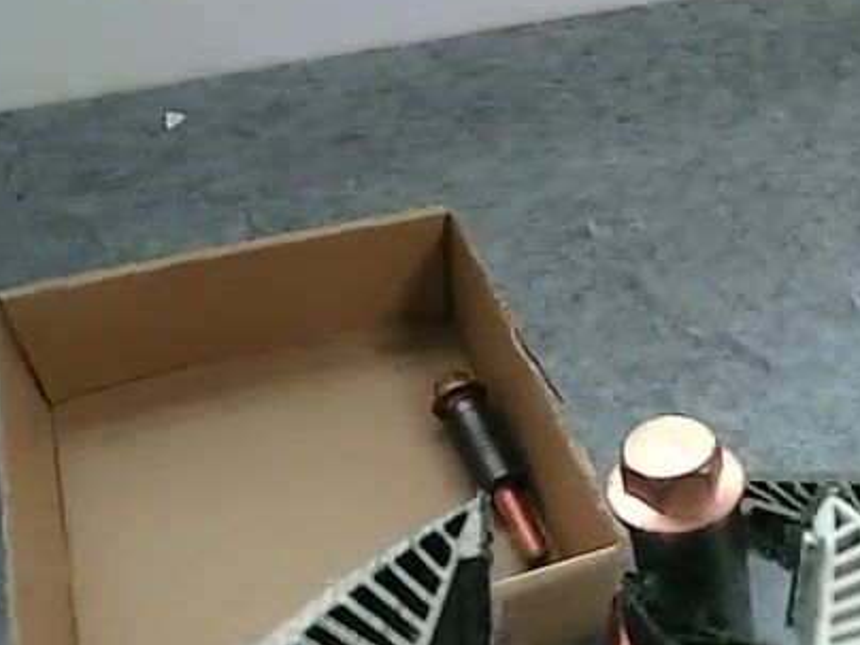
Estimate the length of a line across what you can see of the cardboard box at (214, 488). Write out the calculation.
True size ≈ 15.4 cm
Endpoints: (6, 548), (550, 392)
Apparent size = √((550 − 6)² + (548 − 392)²) = 566 px
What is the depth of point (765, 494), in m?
0.17
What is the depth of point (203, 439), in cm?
33.2
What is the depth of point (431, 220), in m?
0.34
